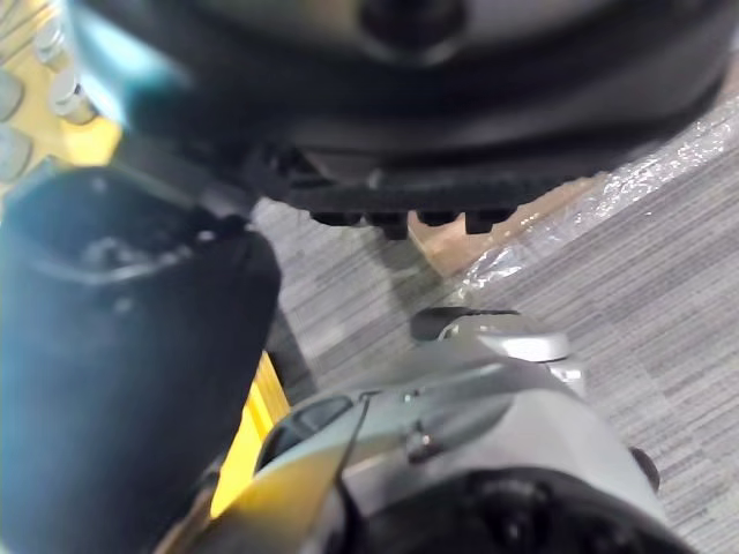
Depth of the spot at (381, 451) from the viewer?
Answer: 8 centimeters
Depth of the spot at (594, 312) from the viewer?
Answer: 55 centimeters
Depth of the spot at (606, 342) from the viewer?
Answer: 55 centimeters
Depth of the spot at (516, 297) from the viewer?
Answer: 59 centimeters
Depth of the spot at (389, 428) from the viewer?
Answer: 8 centimeters
